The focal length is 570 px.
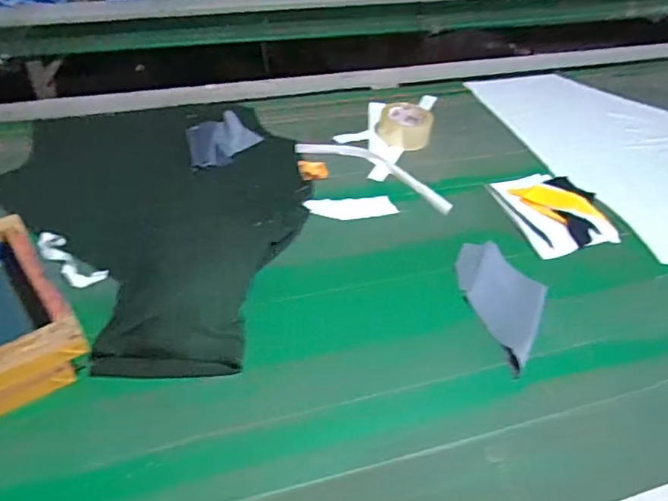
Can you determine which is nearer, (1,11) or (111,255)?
(111,255)

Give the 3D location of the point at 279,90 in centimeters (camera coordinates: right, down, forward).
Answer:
(-12.5, -36.9, 131.1)

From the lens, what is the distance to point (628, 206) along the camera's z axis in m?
0.99

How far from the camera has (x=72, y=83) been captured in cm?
178.1

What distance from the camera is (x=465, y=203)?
0.96 meters

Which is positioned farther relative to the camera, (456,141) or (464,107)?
(464,107)

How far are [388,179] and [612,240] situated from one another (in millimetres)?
389

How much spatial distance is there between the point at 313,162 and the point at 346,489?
0.61m

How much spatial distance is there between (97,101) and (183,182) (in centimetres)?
39.5

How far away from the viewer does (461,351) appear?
75.6cm

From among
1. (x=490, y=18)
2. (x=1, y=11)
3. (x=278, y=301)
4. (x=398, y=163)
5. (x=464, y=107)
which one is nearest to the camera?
(x=278, y=301)

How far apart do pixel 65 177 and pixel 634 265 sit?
37.72 inches

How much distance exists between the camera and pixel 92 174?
3.338 feet

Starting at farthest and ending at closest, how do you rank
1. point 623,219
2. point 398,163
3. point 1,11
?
point 1,11, point 398,163, point 623,219

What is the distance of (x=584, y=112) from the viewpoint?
1.25 metres

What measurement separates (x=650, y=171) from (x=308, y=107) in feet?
2.26

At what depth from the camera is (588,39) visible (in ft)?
7.45

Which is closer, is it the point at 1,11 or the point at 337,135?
the point at 337,135

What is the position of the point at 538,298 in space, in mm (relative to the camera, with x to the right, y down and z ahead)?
(290, 69, 798)

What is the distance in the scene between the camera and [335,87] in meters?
1.36

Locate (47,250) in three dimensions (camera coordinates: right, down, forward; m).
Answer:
(-0.427, -0.001, 0.857)

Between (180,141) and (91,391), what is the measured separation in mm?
553

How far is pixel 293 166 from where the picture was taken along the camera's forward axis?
1.04 metres
